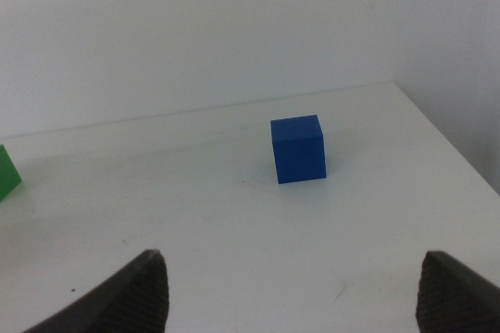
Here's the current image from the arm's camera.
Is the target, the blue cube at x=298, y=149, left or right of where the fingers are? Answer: right
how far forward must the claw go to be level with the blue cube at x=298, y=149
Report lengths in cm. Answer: 29.4 cm
